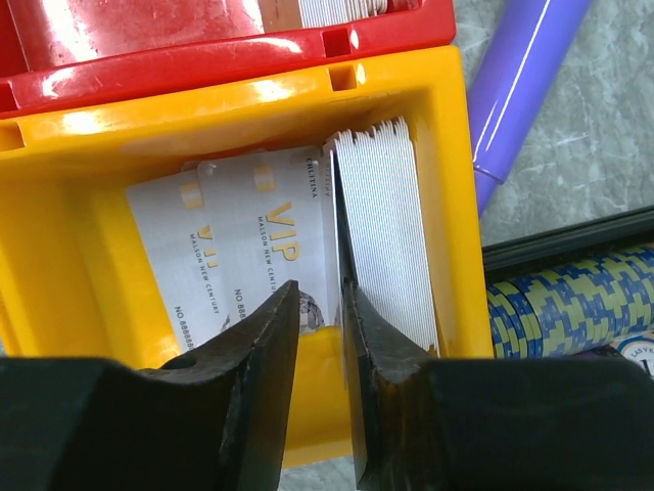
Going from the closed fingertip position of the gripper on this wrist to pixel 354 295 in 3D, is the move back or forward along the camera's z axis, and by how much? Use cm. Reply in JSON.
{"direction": "back", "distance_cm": 1.9}

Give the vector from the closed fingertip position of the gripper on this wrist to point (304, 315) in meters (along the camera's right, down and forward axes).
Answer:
(-0.009, 0.016, 0.042)

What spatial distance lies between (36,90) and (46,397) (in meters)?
0.102

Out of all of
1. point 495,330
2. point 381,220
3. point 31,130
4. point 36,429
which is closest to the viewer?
point 36,429

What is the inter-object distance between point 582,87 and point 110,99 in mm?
209

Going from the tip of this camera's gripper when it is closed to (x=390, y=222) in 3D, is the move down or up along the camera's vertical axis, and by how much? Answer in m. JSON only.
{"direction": "up", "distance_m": 0.026}

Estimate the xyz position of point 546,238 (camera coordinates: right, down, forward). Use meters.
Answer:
(0.099, -0.002, 0.187)

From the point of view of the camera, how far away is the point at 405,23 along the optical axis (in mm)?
111

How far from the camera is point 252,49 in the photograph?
0.354 ft

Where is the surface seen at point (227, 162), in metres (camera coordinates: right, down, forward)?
(-0.046, -0.035, 0.174)

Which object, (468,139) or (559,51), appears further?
(559,51)

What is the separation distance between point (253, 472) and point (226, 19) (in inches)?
6.83

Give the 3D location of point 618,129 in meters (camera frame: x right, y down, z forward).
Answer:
(0.146, -0.058, 0.203)

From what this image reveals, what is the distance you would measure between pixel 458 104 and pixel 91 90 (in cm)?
10.0

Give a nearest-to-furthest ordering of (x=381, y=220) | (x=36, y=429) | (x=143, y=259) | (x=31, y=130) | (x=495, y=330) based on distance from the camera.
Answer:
(x=36, y=429)
(x=31, y=130)
(x=381, y=220)
(x=495, y=330)
(x=143, y=259)

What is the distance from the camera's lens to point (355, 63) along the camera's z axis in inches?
4.33

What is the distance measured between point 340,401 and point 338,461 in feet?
0.305

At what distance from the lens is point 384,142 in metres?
0.135

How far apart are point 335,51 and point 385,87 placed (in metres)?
0.017

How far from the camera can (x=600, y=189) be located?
0.680ft

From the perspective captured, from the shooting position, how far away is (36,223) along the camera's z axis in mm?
154

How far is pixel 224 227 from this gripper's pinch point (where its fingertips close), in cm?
5.9

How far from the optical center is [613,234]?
0.182m

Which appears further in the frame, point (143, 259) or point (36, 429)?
point (143, 259)

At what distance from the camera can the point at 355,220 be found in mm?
139

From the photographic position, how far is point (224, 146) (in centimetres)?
15.9

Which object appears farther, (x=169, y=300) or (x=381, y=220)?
(x=169, y=300)
